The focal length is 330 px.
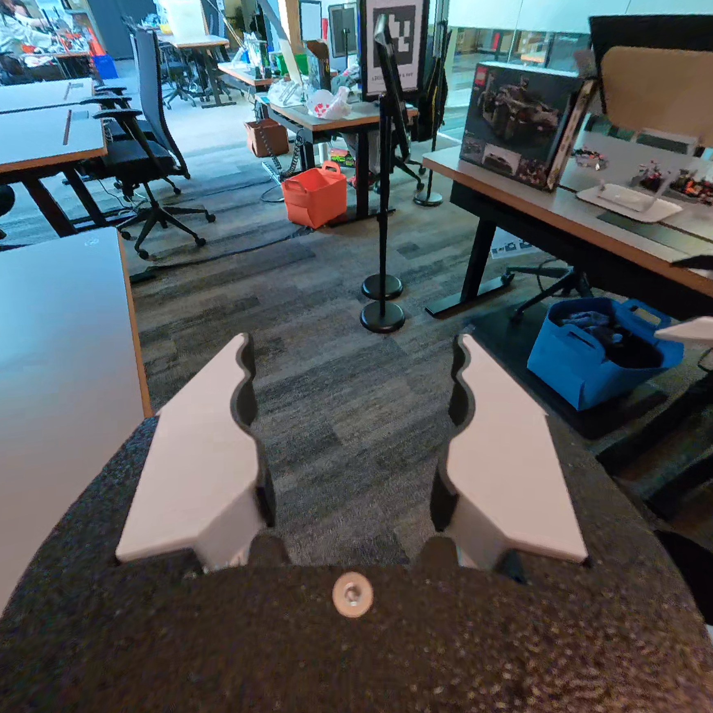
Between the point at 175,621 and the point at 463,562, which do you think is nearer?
the point at 175,621

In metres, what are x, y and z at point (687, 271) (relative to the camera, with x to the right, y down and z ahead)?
(0.718, -0.184, 0.728)

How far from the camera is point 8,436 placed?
1.606 ft

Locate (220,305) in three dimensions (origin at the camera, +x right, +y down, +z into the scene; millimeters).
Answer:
(-800, -296, 1951)

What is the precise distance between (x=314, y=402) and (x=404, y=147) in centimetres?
100.5

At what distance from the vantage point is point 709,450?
4.073 feet

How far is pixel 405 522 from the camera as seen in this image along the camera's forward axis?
1096 mm

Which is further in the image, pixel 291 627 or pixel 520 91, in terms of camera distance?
pixel 520 91

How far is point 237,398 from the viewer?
0.096 metres

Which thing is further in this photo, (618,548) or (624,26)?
(624,26)

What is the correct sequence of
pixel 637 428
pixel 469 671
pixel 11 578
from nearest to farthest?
pixel 469 671, pixel 11 578, pixel 637 428

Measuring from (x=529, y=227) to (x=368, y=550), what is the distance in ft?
3.794

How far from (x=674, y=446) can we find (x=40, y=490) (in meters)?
1.845

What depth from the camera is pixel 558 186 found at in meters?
1.077

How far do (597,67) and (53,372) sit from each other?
1397mm

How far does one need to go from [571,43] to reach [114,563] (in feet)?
14.696

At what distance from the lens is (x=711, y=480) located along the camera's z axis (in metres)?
1.166

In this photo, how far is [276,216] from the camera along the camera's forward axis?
8.995 feet

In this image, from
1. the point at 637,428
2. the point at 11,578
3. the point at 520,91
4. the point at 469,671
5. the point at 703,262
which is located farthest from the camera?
the point at 637,428

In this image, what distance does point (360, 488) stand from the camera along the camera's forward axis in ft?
3.869

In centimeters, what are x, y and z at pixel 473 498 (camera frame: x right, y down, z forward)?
(2.4, 3.0, 6.7)

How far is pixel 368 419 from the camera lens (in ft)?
4.531

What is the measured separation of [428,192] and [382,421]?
2224 mm
